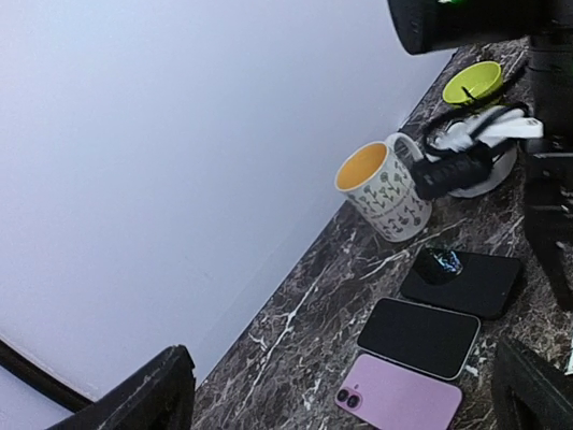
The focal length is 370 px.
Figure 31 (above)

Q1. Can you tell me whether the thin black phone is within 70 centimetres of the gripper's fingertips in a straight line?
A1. Yes

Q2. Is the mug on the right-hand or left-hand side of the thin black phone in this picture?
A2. Left

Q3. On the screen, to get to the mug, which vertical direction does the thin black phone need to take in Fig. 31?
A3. Up

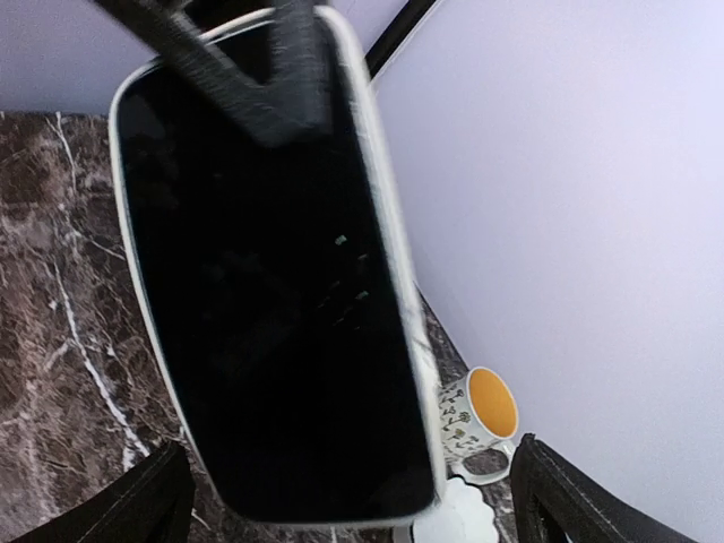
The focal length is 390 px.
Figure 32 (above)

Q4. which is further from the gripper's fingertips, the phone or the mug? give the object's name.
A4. The mug

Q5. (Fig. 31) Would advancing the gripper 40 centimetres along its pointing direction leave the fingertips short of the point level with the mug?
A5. No

